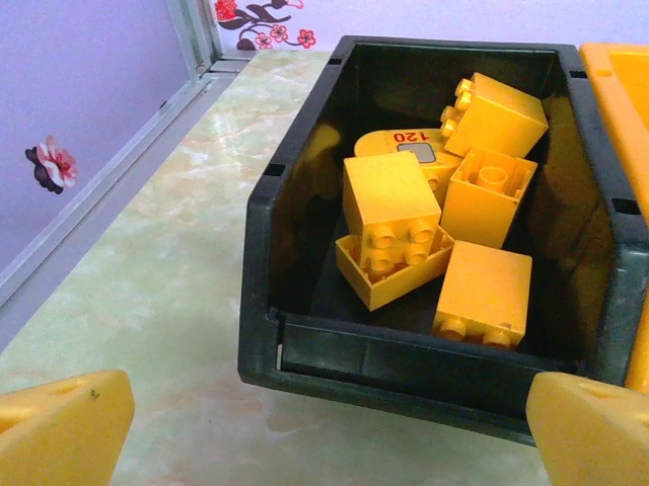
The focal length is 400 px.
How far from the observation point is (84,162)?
0.340 m

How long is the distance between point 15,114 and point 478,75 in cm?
30.7

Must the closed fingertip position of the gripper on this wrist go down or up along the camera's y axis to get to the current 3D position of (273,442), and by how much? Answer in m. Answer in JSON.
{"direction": "down", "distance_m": 0.048}

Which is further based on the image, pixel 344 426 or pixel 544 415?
pixel 344 426

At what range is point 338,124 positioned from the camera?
7.79 inches

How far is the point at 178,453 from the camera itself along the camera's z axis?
0.503 ft

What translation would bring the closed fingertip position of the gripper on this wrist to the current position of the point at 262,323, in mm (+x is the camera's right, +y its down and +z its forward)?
(-22, -2, 41)

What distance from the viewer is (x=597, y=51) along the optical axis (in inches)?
7.37

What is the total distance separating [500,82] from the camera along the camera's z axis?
20.8 centimetres

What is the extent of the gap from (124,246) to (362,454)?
6.80 inches

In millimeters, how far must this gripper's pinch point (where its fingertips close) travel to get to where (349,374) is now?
44

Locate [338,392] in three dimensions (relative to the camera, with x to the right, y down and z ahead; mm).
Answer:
(5, 51, 135)

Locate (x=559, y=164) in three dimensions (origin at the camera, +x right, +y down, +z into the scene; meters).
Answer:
(0.099, -0.033, 0.166)

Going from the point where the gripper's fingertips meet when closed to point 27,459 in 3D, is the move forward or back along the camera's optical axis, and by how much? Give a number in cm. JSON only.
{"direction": "back", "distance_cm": 3.1}

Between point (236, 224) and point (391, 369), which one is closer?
point (391, 369)

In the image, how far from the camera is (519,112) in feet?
0.613

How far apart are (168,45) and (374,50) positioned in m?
0.296

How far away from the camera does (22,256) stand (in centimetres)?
29.0

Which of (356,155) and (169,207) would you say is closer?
(356,155)

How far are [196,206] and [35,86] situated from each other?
0.164m

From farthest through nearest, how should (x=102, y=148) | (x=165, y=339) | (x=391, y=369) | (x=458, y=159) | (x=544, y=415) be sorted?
(x=102, y=148)
(x=458, y=159)
(x=165, y=339)
(x=391, y=369)
(x=544, y=415)

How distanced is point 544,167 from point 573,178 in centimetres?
3.9

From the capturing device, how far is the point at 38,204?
0.303 m

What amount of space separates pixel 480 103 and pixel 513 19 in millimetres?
255

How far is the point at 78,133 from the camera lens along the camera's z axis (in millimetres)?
329

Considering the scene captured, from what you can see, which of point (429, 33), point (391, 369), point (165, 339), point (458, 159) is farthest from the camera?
point (429, 33)

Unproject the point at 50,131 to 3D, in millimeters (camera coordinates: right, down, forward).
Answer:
(-212, -86, 304)
